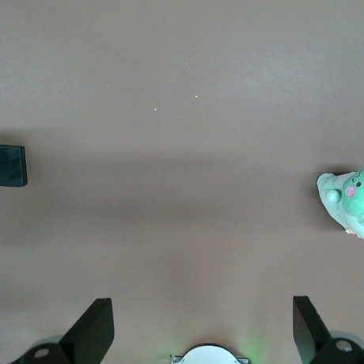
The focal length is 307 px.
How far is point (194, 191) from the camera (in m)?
0.63
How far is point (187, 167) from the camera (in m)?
0.62
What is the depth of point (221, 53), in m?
0.56
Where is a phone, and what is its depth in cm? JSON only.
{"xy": [6, 165], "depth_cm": 60.8}
